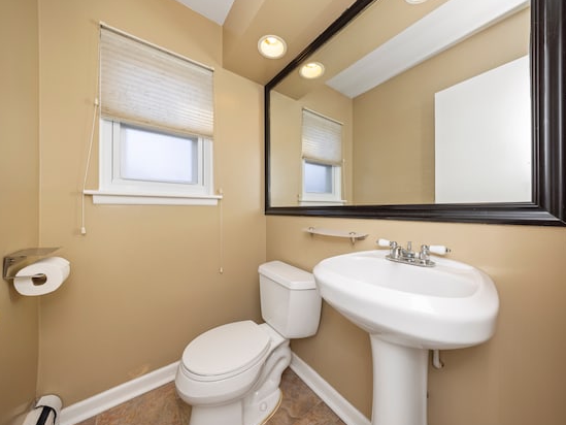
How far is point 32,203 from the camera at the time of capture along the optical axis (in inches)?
38.8

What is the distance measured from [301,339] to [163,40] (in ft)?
6.47

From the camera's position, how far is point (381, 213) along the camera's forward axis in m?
0.94

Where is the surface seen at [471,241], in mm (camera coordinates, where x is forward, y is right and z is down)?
(679, 600, 94)

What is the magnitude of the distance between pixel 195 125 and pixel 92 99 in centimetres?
47

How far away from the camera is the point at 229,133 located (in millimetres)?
1527

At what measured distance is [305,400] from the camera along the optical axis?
1.20 metres

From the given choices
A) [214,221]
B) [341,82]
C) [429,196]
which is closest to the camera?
[429,196]

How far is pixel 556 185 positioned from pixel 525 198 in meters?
0.07

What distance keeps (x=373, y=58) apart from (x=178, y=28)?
3.80 feet

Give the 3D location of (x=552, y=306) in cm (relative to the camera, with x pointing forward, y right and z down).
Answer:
(54, 69, 24)

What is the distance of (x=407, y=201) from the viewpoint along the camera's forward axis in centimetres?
87

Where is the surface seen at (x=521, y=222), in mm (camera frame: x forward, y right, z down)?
(578, 650, 27)

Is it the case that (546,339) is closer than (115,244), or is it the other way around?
(546,339)

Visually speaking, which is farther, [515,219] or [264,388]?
[264,388]

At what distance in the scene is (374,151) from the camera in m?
1.02

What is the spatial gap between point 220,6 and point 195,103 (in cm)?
60

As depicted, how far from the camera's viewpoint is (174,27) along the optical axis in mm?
1350

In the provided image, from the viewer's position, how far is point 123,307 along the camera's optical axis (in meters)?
1.22

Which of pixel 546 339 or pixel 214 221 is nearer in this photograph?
pixel 546 339

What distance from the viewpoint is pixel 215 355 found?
0.98m

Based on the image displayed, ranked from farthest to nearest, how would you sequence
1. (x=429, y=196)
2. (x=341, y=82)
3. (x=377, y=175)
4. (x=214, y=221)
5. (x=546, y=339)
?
(x=214, y=221) > (x=341, y=82) > (x=377, y=175) > (x=429, y=196) > (x=546, y=339)

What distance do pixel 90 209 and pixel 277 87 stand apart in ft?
4.39
